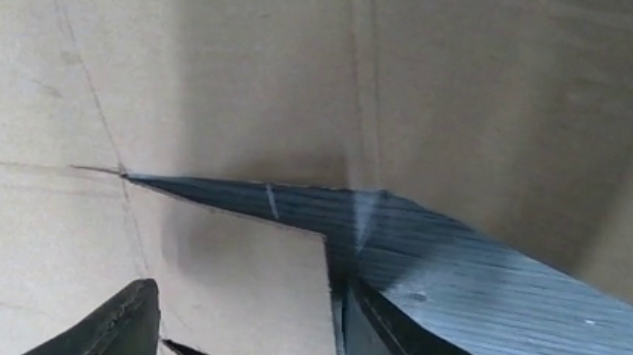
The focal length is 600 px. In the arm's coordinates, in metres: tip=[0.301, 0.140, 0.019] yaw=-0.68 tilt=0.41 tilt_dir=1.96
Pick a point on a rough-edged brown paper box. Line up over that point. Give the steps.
Rough-edged brown paper box: at (498, 34)
Where the gripper would land: (256, 267)
Offset right in the picture ≈ 0.043 m
Offset up in the picture ≈ 0.069 m
Picture right, in the arm's axes = (cos(yaw), sin(yaw)) = (cos(-0.68), sin(-0.68)) = (0.778, -0.629)
Picture up, in the arm's axes = (-sin(yaw), cos(yaw)) = (0.629, 0.778)
Move = offset right · picture right + offset up · picture up = 0.043 · (0.778, -0.629) + 0.069 · (0.629, 0.778) = (0.077, 0.027) m
Goal = tip + move = (0.301, 0.140) + (0.077, 0.027) = (0.378, 0.167) m
Length of the move = √(0.077² + 0.027²) = 0.082 m
Lined up to begin with (within 0.02 m)? 0.082 ≥ 0.02, so no
